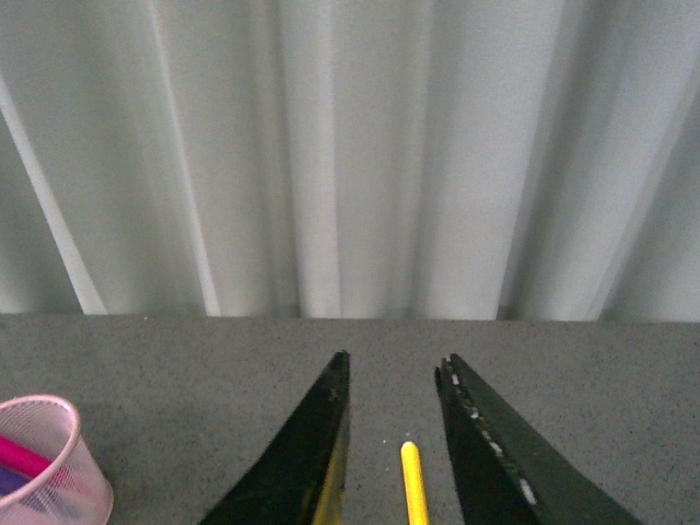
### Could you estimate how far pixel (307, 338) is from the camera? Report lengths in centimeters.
Around 53.8 centimeters.

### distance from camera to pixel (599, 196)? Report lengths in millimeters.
Looks like 473 millimeters.

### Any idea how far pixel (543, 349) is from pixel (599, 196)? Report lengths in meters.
About 0.187 meters apart.

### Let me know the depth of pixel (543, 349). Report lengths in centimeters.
Roughly 52.0 centimeters.

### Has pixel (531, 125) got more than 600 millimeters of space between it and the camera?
No

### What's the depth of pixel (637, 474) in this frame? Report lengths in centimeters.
Maybe 38.2 centimeters.

